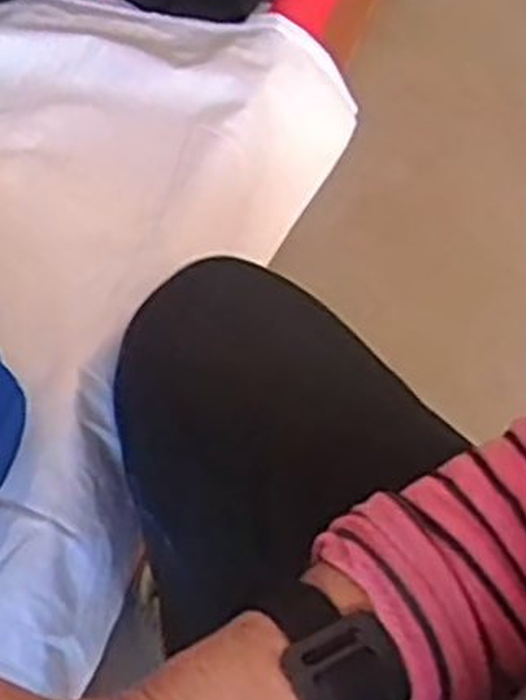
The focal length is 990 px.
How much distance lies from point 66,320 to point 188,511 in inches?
5.46

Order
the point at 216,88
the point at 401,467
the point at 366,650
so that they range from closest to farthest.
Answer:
1. the point at 366,650
2. the point at 401,467
3. the point at 216,88

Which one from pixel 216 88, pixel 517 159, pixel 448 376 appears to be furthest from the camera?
pixel 517 159

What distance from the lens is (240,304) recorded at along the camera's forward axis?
53.8 centimetres

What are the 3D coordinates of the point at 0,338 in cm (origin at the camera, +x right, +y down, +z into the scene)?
(-15.4, -0.7, 57.0)

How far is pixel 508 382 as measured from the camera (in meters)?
1.121

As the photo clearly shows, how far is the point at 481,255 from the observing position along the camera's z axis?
1169 millimetres

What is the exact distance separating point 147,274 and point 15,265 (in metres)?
0.084

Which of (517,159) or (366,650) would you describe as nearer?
(366,650)

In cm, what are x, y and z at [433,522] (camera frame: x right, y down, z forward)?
(5.9, 6.0, 37.1)

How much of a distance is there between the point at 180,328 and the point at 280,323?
5.7 centimetres

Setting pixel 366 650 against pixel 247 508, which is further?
pixel 247 508

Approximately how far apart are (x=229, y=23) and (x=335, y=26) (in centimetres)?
49.6

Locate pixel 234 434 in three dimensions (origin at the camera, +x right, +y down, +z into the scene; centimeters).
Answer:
(-1.5, 4.2, 51.3)

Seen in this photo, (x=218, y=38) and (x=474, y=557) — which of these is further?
(x=218, y=38)

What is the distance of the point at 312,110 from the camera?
0.735 m

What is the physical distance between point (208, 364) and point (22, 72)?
32.2 cm

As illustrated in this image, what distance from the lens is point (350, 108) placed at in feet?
2.532

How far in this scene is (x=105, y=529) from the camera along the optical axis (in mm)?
564

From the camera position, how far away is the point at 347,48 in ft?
3.950

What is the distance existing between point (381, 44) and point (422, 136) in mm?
139

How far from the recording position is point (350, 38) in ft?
3.982

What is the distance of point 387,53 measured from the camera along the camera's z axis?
4.134 ft
